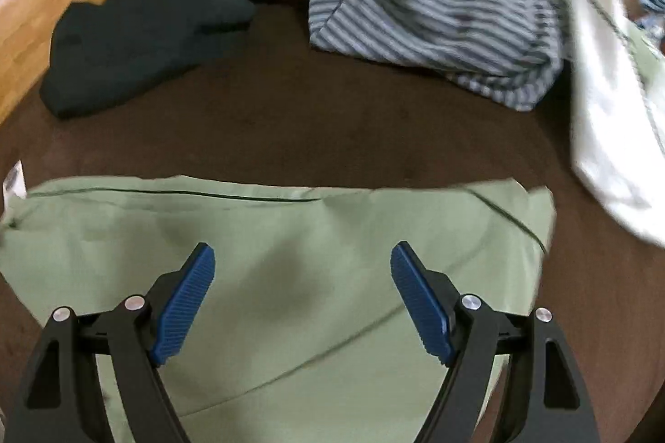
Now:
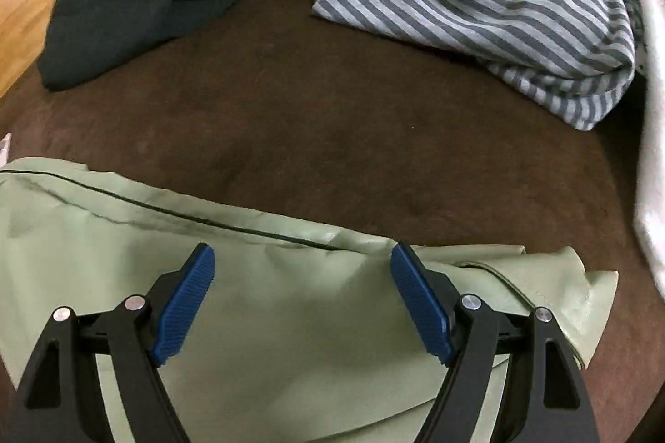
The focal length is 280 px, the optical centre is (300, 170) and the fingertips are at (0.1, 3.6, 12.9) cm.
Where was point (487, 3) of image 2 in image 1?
[442, 29]
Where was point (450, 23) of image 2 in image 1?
[416, 48]
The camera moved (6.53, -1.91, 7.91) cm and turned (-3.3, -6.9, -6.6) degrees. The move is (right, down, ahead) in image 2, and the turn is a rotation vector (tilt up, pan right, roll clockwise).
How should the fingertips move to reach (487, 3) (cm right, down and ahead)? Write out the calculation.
Same point in image 1: (442, 29)
Lens distortion: too large to triangulate
Estimated depth ≈ 17.9 cm
Right of the camera ≈ 17.2 cm
Down from the camera ≈ -15.4 cm
From the fingertips = (right, down, depth) − fingertips = (17.2, -15.4, 17.9) − (0.1, 3.6, 12.9) = (17.1, -19.0, 5.0) cm
If I closed now, would that point be between the fingertips? no
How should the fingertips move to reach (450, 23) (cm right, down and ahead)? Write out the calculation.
Same point in image 1: (416, 48)
Lens distortion: too large to triangulate
Estimated depth ≈ 20.7 cm
Right of the camera ≈ 14.0 cm
Down from the camera ≈ -13.7 cm
From the fingertips = (right, down, depth) − fingertips = (14.0, -13.7, 20.7) − (0.1, 3.6, 12.9) = (13.9, -17.3, 7.8) cm
If I closed now, would that point be between the fingertips? no
